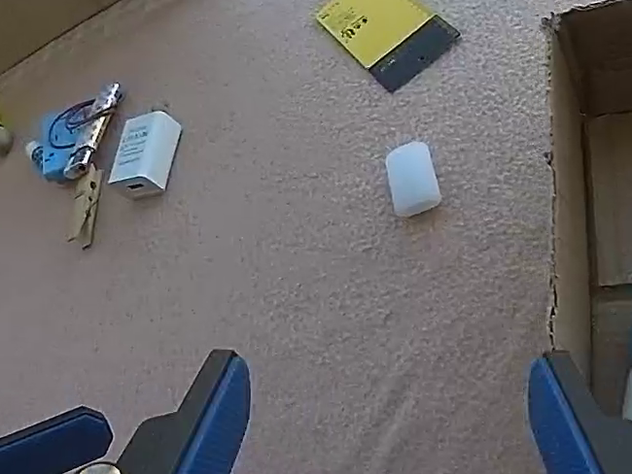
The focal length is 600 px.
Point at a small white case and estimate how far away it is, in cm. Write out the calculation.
Pixel: (412, 181)
Opposite edges: (404, 144), (419, 214)
Apparent span = √((419 - 404)² + (214 - 144)²) = 72 px
Real span ≈ 3.3 cm
Distance from the camera = focal length × real span / apparent span = 600 × 3.3 / 72 = 27.5 cm
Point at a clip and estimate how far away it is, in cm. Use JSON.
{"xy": [86, 204], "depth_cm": 35.5}
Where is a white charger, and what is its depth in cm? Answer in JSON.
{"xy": [146, 154], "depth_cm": 32.9}
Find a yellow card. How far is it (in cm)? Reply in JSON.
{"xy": [383, 22], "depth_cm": 32.8}
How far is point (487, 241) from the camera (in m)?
0.25
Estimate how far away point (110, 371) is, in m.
0.30
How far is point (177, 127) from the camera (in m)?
0.35
